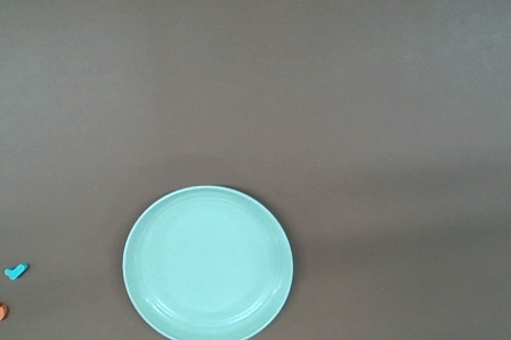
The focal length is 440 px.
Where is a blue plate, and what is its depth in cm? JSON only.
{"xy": [207, 259], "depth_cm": 53.5}
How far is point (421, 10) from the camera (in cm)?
47.3
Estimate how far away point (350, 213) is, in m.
0.520
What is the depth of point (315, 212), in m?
0.521
